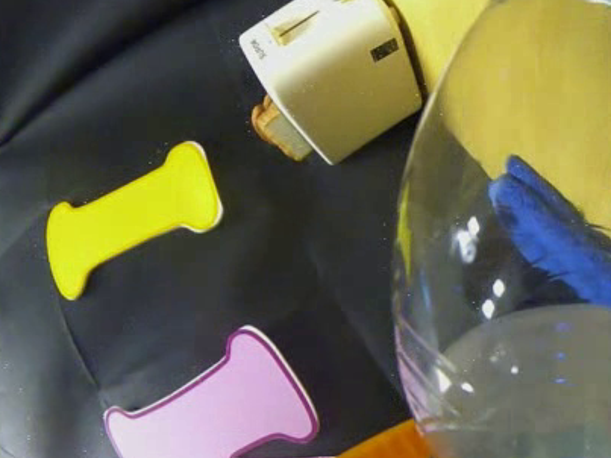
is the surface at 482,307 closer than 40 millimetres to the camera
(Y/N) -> N
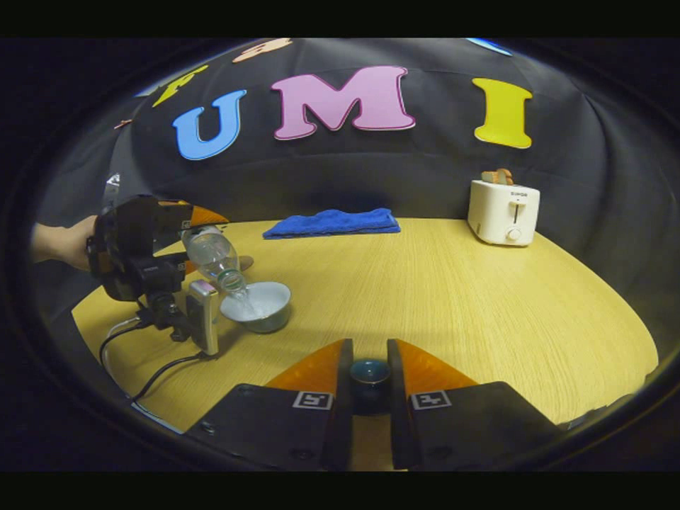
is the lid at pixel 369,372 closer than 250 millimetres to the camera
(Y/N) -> Y
